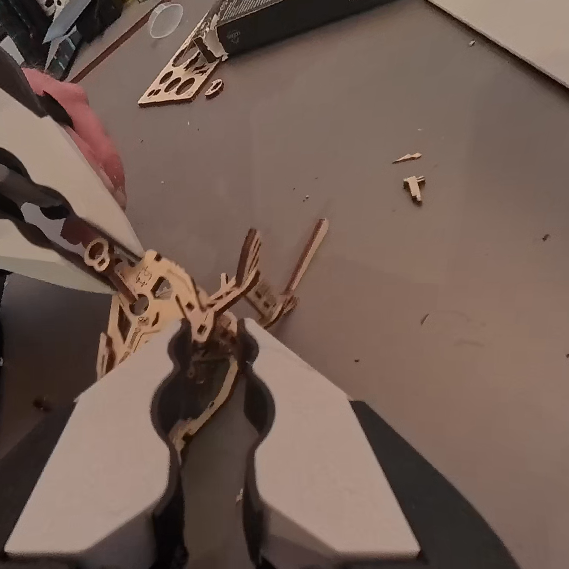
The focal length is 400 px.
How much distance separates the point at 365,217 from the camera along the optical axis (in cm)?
21.8

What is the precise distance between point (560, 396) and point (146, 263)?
0.153 m

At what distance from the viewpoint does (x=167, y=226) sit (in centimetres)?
28.9

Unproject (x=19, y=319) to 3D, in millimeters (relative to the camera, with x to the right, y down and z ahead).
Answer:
(-225, 29, 307)

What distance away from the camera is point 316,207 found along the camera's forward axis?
23.7 cm

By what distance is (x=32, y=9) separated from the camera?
1.703 metres

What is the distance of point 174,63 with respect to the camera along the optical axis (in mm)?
452

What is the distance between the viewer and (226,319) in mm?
159

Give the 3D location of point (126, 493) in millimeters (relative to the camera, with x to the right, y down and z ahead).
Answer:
(-28, 37, 62)

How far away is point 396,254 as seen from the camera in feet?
0.647

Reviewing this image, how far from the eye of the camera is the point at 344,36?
1.079 ft

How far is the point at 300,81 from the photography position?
32.1 cm

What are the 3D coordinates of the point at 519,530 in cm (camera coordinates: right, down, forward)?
(6.7, 7.2, 11.9)
